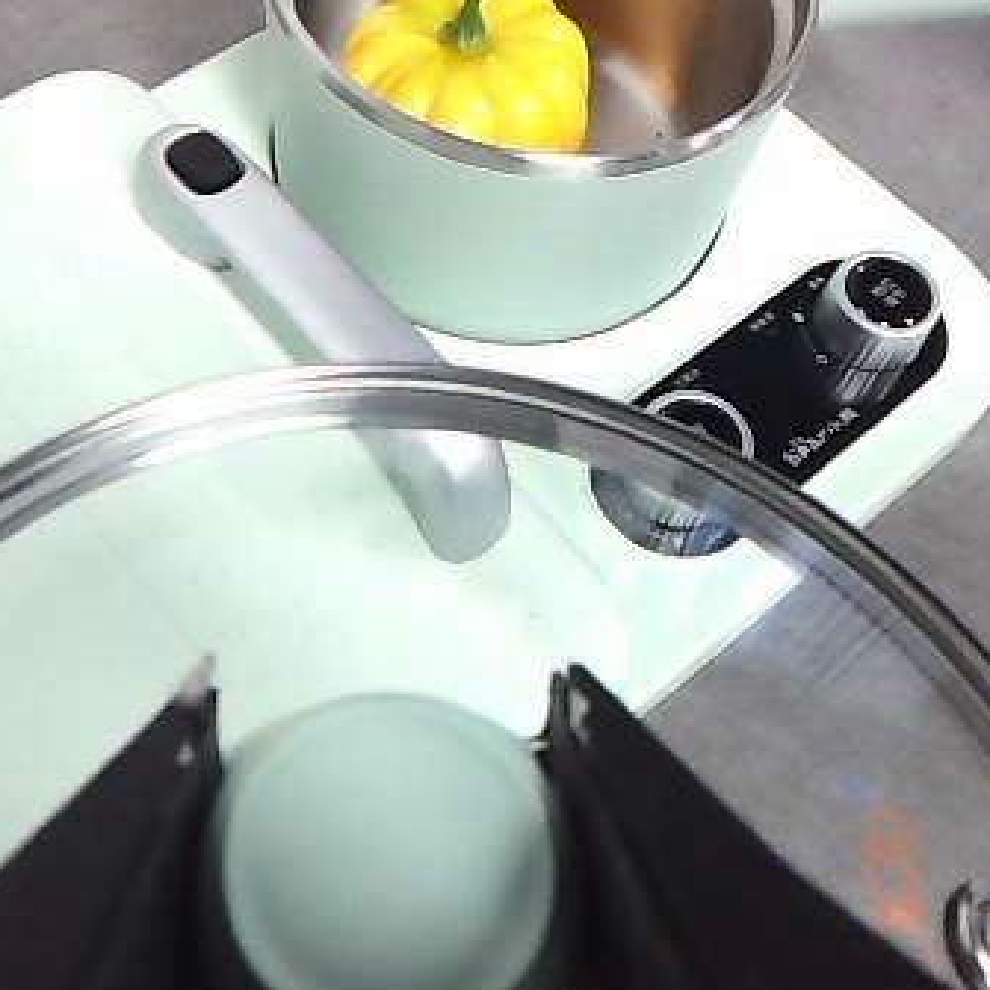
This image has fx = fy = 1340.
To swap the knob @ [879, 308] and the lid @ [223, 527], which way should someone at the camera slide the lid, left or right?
right
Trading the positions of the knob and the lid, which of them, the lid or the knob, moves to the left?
the knob
